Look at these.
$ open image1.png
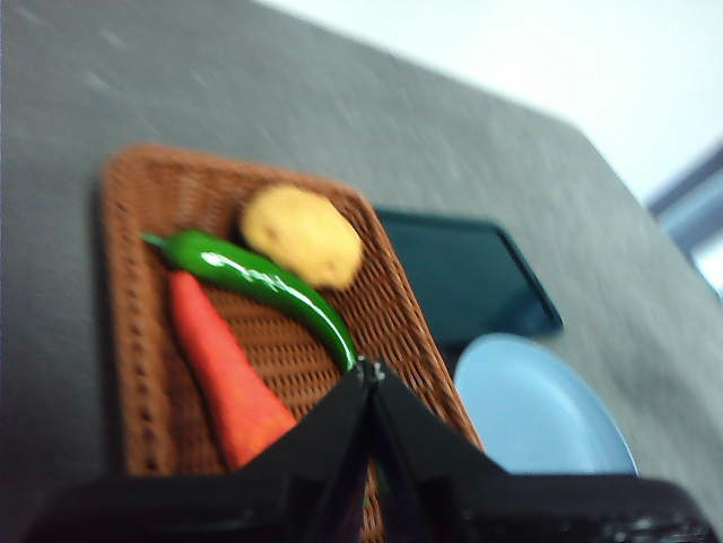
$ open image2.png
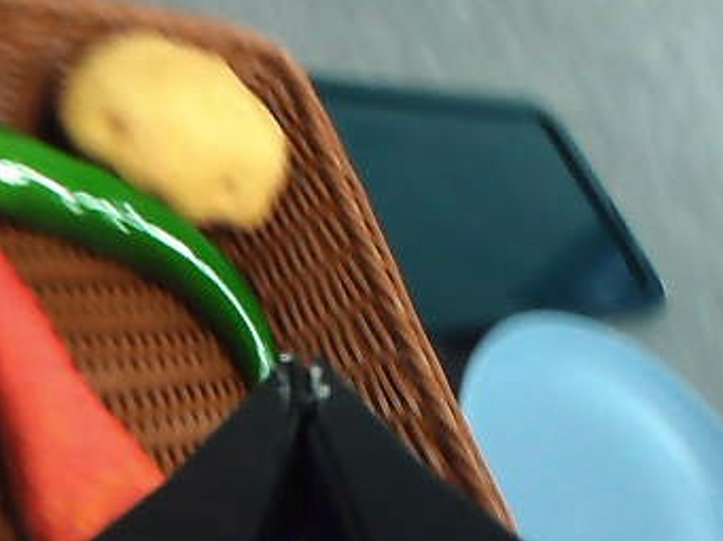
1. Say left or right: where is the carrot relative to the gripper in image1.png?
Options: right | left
left
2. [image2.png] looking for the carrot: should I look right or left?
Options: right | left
left
